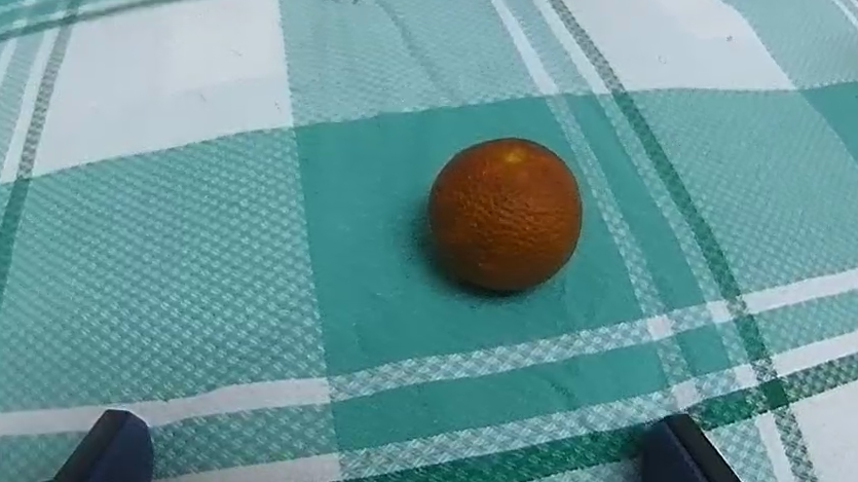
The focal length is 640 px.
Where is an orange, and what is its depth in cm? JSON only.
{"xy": [505, 212], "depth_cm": 12.0}
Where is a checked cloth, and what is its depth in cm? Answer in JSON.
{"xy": [155, 99], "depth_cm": 17.4}
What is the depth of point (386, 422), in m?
0.118
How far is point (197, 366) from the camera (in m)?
0.124
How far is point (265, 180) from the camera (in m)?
0.154
